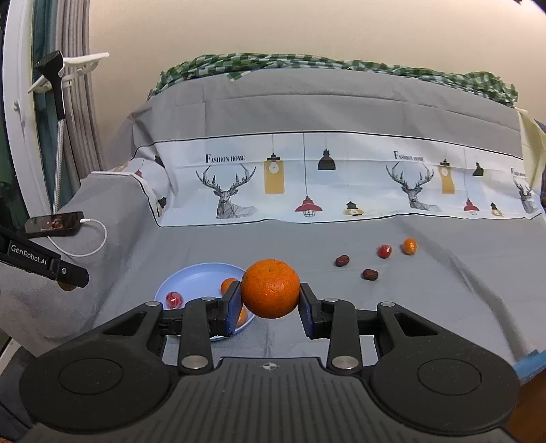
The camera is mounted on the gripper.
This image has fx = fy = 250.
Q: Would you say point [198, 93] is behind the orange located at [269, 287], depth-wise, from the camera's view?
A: yes
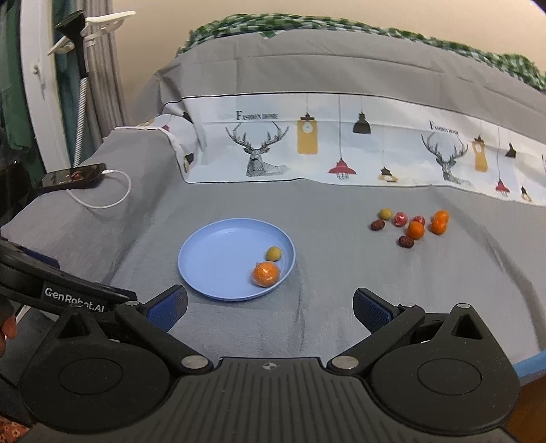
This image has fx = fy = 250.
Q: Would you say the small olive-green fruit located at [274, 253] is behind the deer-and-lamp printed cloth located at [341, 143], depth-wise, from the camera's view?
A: no
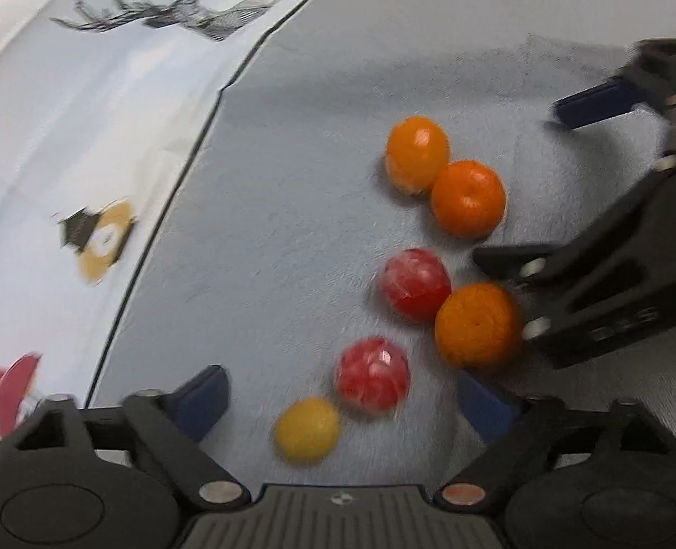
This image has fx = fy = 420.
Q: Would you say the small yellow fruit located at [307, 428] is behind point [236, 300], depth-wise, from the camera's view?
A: no
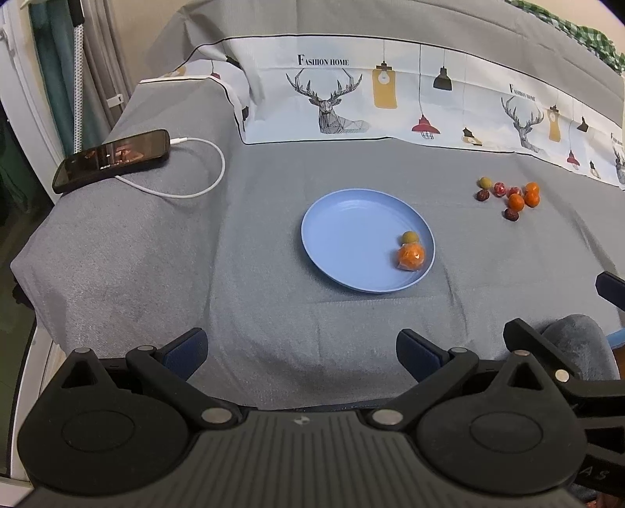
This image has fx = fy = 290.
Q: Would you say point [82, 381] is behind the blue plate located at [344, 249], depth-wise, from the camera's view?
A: no
